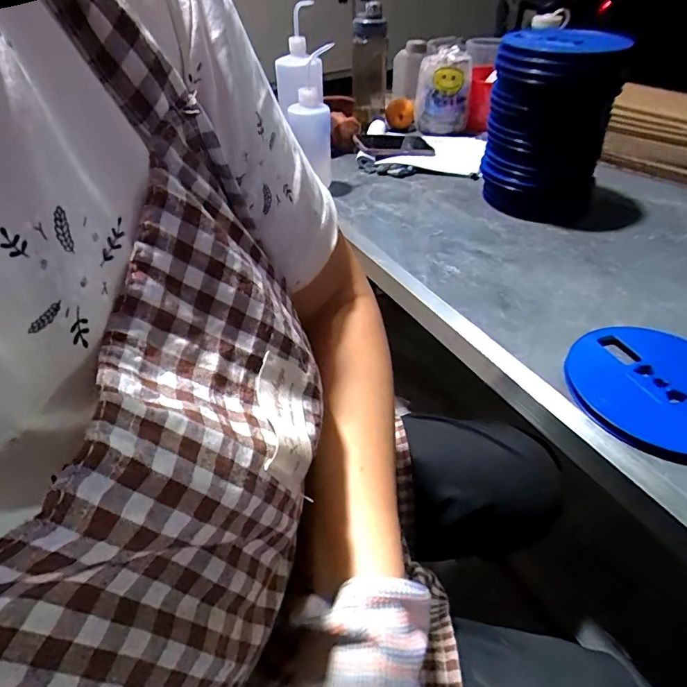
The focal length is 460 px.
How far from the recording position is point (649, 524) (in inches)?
15.98

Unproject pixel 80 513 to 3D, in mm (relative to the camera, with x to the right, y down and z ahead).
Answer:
(-69, 45, 122)

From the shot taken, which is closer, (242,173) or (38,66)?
(38,66)

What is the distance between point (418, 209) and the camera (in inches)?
31.63

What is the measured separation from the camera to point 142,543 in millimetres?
139

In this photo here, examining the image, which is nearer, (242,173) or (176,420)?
(176,420)

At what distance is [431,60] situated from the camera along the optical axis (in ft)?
3.467

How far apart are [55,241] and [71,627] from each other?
12.1cm

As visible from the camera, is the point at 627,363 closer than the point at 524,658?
No

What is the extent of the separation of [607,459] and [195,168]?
42.2cm

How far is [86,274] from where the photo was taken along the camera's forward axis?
161 millimetres

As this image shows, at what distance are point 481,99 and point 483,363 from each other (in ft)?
2.951

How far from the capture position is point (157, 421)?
0.149 m

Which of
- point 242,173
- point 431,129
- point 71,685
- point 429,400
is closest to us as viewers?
point 71,685

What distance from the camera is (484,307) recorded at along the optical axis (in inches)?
23.72

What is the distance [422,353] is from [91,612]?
20.96 inches

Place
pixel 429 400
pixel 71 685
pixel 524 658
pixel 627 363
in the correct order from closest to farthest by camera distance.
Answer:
pixel 71 685, pixel 524 658, pixel 627 363, pixel 429 400

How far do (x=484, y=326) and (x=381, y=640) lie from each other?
1.365 ft

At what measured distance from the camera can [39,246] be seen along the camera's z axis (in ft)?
0.495

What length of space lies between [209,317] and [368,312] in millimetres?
144

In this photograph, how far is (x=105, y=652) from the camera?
0.144 metres

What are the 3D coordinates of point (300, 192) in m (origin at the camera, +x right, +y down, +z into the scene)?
(-0.025, -0.088, 0.268)

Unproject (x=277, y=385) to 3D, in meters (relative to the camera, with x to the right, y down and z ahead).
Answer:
(-0.032, 0.020, 0.220)
